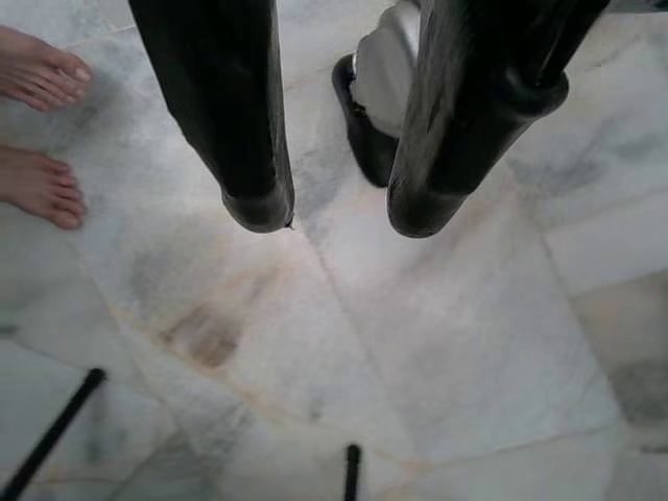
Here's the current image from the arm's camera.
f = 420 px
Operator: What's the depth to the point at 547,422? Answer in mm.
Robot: The camera is 638 mm from the point at 547,422.
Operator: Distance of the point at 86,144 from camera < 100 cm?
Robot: yes
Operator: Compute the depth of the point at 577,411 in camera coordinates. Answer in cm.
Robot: It's roughly 64 cm from the lens.
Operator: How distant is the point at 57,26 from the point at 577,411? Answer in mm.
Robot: About 949 mm apart.
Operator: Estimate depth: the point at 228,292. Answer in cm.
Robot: 63 cm from the camera.
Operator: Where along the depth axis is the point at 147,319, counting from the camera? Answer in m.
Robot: That's 0.63 m.
